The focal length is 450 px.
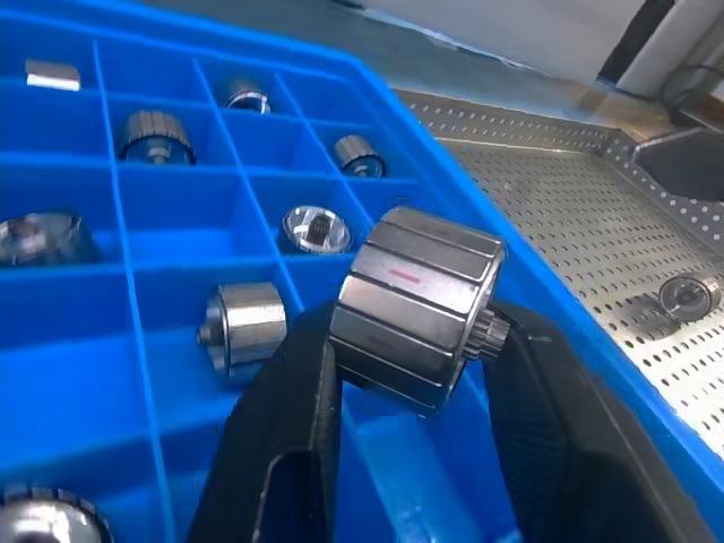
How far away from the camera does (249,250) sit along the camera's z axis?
0.607 ft

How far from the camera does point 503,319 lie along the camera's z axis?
0.08m

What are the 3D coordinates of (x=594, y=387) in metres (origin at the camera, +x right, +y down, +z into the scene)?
(0.035, 0.017, 0.065)

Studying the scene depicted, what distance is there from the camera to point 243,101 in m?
0.26

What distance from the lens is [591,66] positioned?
0.83 metres

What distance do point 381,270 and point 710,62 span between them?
114.6cm

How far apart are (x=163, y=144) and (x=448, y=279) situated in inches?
6.56

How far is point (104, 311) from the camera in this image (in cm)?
14.3

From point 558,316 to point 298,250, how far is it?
0.363 feet

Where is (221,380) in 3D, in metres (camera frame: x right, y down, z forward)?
(-0.050, 0.038, 0.158)

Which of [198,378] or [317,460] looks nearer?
[317,460]

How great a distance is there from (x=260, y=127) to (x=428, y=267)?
187 mm

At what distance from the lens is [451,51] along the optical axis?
67.1 cm

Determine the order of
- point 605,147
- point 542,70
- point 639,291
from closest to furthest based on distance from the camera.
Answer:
1. point 639,291
2. point 605,147
3. point 542,70

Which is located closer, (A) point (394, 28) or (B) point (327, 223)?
(B) point (327, 223)

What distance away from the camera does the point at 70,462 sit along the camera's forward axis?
10.2cm

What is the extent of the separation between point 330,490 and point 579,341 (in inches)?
5.46

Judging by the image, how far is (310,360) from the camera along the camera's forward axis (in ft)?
0.24

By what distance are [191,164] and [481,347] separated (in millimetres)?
173

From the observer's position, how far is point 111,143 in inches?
6.92

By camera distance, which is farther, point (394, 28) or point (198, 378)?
point (394, 28)

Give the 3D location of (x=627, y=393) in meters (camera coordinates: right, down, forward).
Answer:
(0.096, 0.043, 0.157)

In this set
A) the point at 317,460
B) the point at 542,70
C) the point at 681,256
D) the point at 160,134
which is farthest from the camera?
the point at 542,70
